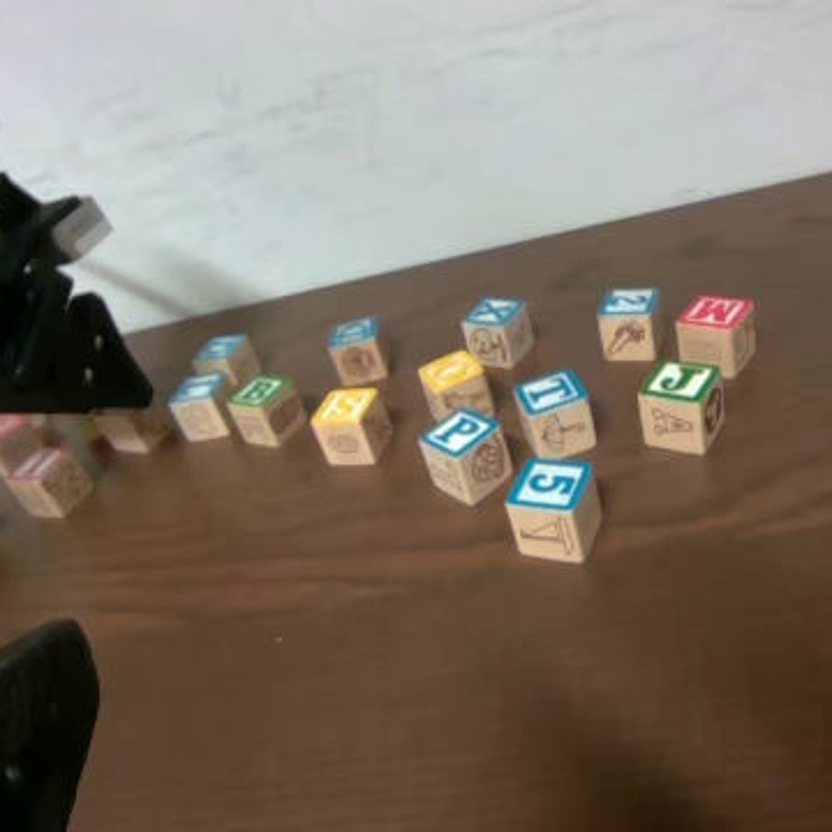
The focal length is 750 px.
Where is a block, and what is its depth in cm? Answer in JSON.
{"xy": [555, 495], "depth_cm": 30.3}
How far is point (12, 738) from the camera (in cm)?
7.6
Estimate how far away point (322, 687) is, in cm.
29.4
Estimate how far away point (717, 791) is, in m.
0.224
